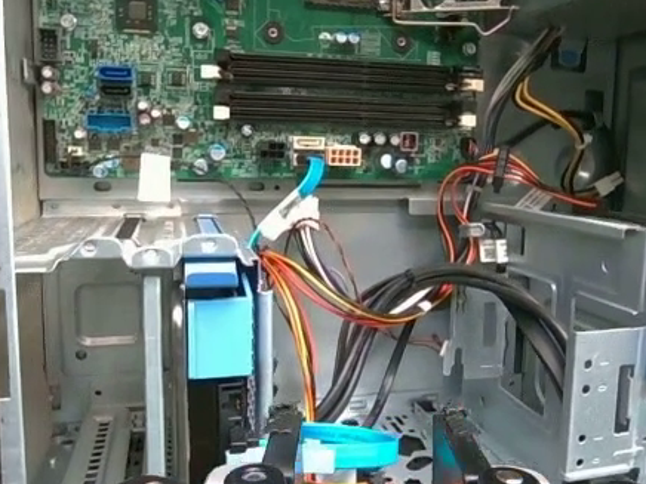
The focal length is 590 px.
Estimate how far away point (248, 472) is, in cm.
11.0
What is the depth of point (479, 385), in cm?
36.3
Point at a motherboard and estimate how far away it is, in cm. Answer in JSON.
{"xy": [230, 31], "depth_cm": 31.8}
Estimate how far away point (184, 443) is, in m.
0.200
